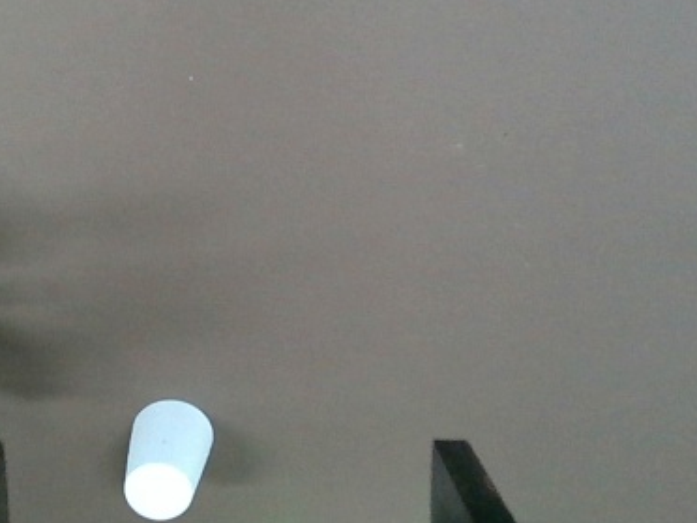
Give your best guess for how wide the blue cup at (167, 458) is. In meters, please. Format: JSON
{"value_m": 0.069}
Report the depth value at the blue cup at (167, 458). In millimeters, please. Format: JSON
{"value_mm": 596}
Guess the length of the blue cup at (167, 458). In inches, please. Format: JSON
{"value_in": 4.2}
